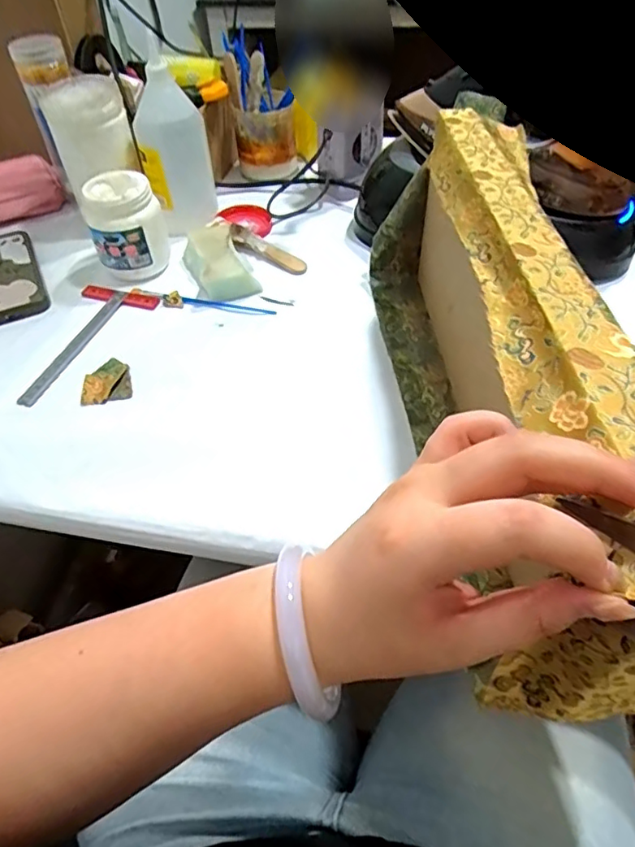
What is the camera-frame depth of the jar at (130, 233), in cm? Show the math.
Edges: (105, 172), (147, 280)
True size across the line of sight ≈ 12.6 cm
Apparent size = √((147 - 105)² + (280 - 172)²) = 116 px
Focal length ≈ 560 px
Distance from the camera = focal length × true size / apparent size = 560 × 12.6 / 116 = 60.8 cm
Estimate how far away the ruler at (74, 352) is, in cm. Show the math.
Edges: (125, 293), (21, 406)
True size across the line of sight ≈ 15.3 cm
Apparent size = √((125 - 21)² + (406 - 293)²) = 154 px
Distance from the camera = focal length × true size / apparent size = 560 × 15.3 / 154 = 55.6 cm
